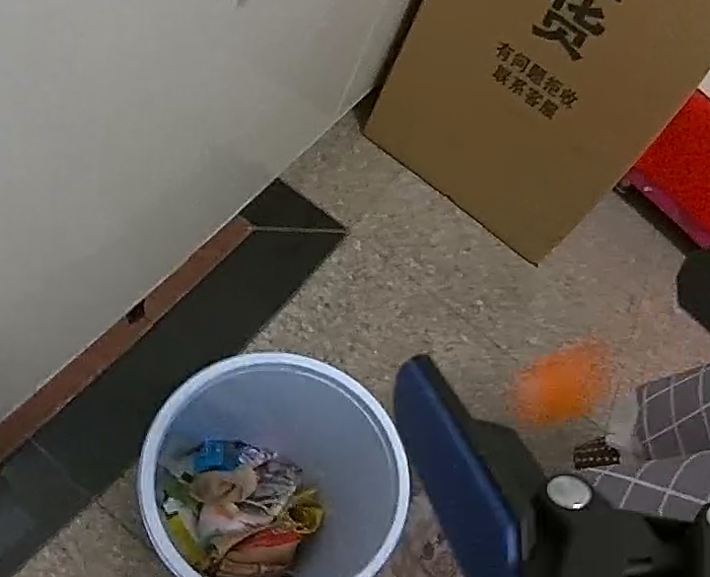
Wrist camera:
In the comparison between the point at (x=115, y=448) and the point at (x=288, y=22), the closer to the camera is the point at (x=288, y=22).
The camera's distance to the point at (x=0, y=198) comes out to 339 mm.
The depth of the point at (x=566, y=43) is 841 mm.
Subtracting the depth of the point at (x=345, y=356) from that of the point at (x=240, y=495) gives -245 mm.
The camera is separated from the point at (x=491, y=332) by 1032 mm.
